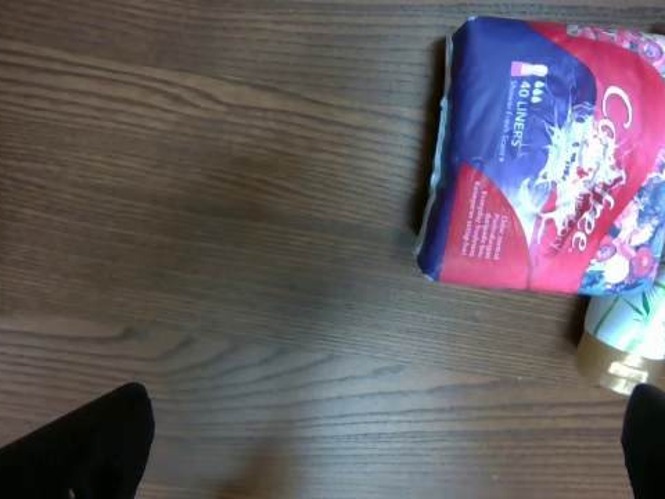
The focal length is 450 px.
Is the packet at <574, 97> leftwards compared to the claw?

No

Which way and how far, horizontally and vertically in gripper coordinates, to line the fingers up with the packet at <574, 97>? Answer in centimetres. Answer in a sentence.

The alignment correction needed for the packet at <574, 97> in the gripper's own frame is 9.1 cm to the right and 4.4 cm up.

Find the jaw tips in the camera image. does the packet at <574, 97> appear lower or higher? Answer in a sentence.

In the camera image, the packet at <574, 97> appears higher than the jaw tips.

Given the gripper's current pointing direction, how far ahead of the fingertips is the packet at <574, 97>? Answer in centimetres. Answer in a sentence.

To be level with the packet at <574, 97>, the gripper must still advance 14.8 cm.

